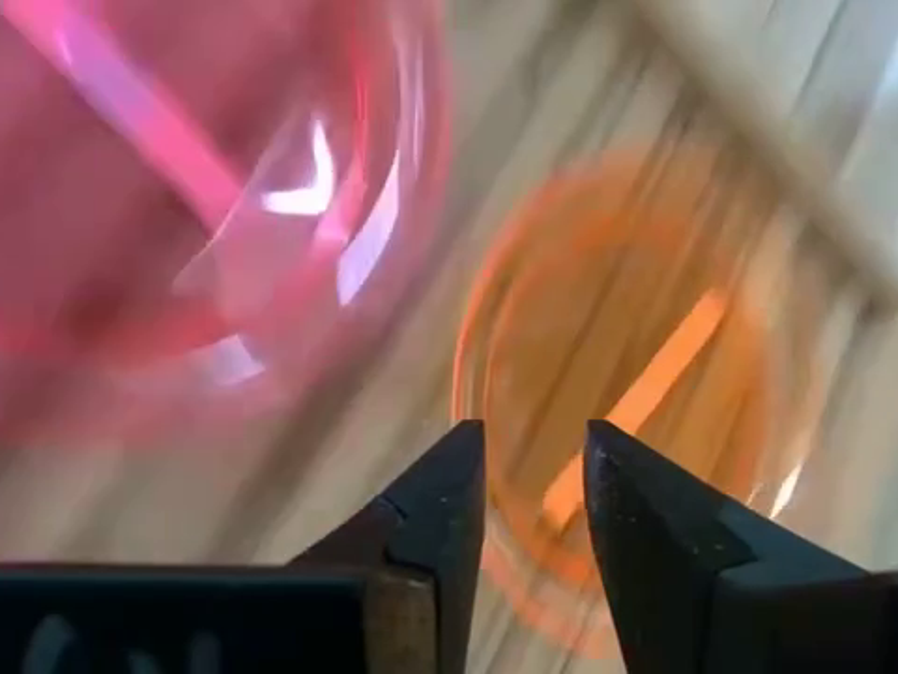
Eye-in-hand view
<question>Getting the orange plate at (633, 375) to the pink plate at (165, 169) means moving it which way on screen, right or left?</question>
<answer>left</answer>
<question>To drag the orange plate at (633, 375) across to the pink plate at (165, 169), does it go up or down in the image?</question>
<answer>up</answer>
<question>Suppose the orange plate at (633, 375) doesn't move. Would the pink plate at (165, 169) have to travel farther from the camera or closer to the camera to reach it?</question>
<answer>farther</answer>
